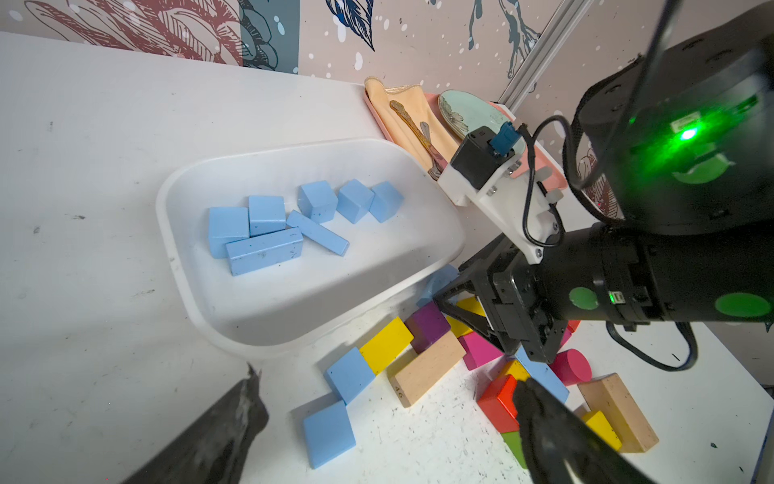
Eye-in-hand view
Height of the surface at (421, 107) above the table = 1.8 centimeters
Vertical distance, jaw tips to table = 14.1 centimeters
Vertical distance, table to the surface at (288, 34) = 4.0 centimeters
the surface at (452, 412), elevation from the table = 0.0 centimeters
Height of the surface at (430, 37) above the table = 8.4 centimeters
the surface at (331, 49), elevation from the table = 3.0 centimeters
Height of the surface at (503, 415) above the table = 2.1 centimeters
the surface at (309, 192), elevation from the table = 3.1 centimeters
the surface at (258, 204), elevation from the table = 3.1 centimeters
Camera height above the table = 24.0 centimeters
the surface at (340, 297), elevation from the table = 0.0 centimeters
